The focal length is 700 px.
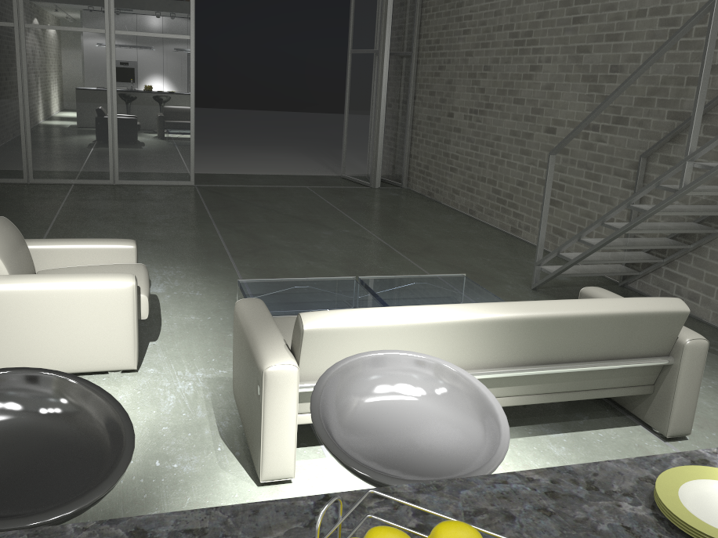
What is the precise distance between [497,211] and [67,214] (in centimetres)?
483

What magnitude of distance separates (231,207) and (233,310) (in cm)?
380

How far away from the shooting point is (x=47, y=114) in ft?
29.7

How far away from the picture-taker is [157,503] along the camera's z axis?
103 inches

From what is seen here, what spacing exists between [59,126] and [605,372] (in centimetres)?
814

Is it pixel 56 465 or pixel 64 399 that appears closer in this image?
pixel 56 465

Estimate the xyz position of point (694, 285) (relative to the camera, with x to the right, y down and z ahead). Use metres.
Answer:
(2.53, 0.12, 5.29)

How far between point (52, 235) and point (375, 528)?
648 cm

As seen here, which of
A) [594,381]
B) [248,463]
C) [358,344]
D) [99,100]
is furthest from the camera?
[99,100]

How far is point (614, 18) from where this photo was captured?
608 centimetres

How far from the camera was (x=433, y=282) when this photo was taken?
4.85 meters

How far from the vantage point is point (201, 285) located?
5.31 m

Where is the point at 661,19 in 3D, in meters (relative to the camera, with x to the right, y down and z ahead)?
(2.41, -1.99, 5.54)

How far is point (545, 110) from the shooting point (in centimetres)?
714

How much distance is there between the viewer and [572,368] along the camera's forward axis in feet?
10.2

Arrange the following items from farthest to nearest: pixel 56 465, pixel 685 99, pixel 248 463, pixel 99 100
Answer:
pixel 99 100 > pixel 685 99 > pixel 248 463 > pixel 56 465

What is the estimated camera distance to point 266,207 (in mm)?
8586

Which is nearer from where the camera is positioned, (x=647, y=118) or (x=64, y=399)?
(x=64, y=399)

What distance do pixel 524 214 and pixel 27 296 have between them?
5439mm

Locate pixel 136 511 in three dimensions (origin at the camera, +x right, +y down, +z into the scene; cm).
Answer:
(-82, 90, 257)

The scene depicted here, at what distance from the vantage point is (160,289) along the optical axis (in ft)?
16.9

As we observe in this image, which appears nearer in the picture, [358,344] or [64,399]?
[64,399]

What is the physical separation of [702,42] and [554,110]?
1.93 m
